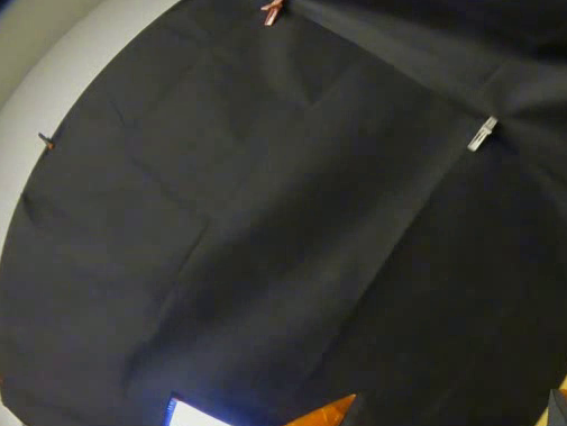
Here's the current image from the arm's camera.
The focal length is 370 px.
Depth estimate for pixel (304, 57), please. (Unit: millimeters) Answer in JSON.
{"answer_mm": 958}
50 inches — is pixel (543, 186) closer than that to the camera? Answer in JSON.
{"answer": true}
